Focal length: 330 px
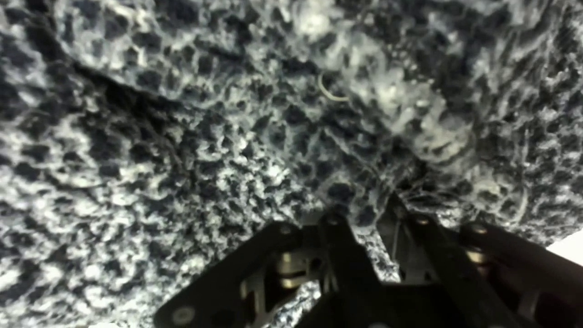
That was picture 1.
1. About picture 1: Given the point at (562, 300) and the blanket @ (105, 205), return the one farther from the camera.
The blanket @ (105, 205)
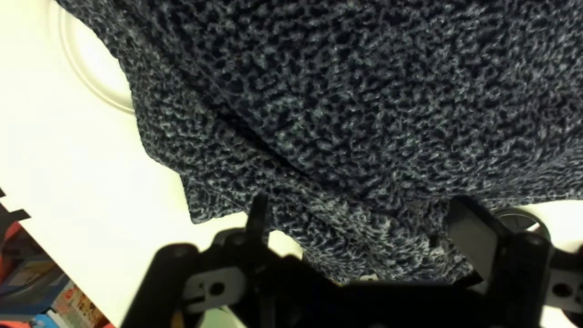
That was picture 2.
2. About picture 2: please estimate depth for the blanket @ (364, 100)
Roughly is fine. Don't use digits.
Twenty-six centimetres
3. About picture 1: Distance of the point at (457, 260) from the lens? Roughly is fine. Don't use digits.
Ten centimetres
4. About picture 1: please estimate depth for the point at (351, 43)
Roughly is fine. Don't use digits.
Ten centimetres
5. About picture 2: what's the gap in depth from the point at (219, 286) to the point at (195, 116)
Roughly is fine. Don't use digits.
Twenty centimetres
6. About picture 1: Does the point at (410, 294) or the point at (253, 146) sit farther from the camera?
The point at (253, 146)
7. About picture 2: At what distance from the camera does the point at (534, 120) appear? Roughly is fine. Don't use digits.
Thirty centimetres
